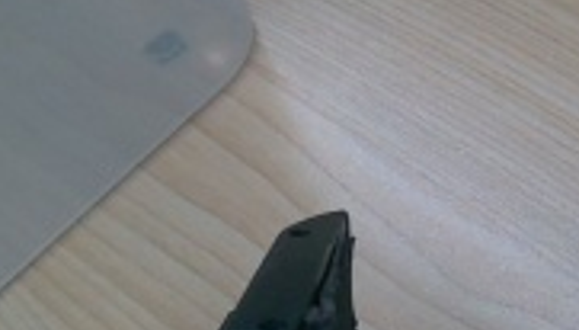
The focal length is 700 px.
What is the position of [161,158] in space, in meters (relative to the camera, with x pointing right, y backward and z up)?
(-0.035, -0.209, 0.001)

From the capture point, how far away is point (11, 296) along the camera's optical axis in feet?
0.641

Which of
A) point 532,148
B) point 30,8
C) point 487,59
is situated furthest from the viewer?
point 487,59

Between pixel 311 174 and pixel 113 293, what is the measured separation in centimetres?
5.9

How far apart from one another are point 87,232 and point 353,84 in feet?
0.274

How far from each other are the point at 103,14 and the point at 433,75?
0.089 metres

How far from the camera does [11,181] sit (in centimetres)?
18.1

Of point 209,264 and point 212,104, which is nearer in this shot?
point 209,264

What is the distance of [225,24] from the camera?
207 millimetres

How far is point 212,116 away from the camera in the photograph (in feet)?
0.700

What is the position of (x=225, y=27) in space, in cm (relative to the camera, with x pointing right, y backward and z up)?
(-1.7, -20.7, 3.8)

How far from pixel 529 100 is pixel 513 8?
0.036 m

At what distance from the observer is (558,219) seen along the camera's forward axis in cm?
16.9

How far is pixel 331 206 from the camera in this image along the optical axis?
0.187m

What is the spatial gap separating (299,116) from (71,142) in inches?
2.34

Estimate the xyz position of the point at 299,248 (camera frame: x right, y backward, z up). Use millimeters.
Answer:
(2, -93, -11)

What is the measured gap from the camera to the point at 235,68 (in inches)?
8.59

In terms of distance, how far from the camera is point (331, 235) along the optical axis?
0.312 ft

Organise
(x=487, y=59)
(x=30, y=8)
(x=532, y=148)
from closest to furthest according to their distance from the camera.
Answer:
1. (x=30, y=8)
2. (x=532, y=148)
3. (x=487, y=59)

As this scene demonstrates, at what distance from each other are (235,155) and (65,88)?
47 mm

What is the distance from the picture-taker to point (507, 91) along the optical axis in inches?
7.65

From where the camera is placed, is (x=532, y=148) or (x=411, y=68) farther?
(x=411, y=68)
